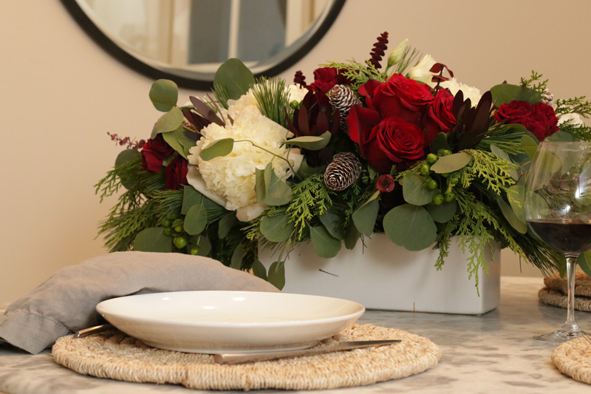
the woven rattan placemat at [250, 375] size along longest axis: 0.367 m
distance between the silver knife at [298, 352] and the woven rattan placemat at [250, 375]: 0.075 m
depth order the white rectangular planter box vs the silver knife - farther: the white rectangular planter box
